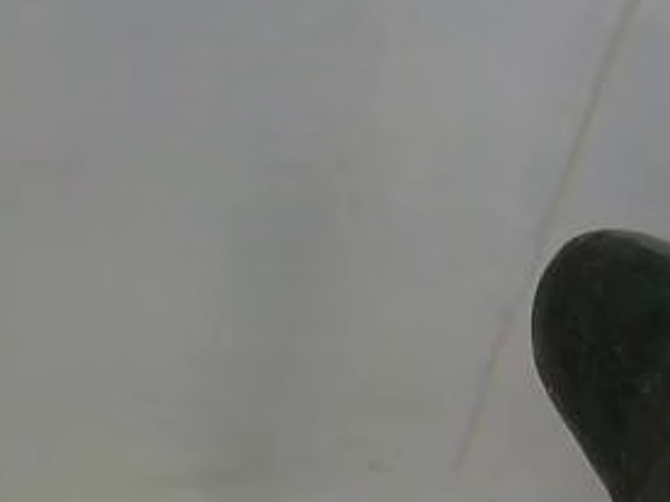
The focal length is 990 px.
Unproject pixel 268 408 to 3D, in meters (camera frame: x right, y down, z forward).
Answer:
(-0.058, 0.135, 0.849)

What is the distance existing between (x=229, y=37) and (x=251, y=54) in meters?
0.02

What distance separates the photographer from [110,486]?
33.63 inches

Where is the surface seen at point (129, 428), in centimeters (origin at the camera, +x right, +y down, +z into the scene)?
(-17.2, 14.9, 81.9)

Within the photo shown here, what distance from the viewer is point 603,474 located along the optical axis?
9.7 centimetres

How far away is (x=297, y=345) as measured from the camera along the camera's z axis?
81.7 centimetres

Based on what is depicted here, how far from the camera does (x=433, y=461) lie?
0.95m

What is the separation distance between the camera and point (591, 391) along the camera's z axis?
3.87 inches

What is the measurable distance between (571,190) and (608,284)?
72.6cm

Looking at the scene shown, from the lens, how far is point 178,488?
0.88 metres

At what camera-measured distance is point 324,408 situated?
868 millimetres

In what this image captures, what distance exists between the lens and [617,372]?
94 millimetres

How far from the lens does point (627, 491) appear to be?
92mm

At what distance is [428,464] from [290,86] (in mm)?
440

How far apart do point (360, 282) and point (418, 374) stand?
0.410 feet

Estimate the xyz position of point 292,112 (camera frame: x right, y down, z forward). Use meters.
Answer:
(-0.029, -0.096, 0.679)

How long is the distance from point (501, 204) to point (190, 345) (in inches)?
10.56
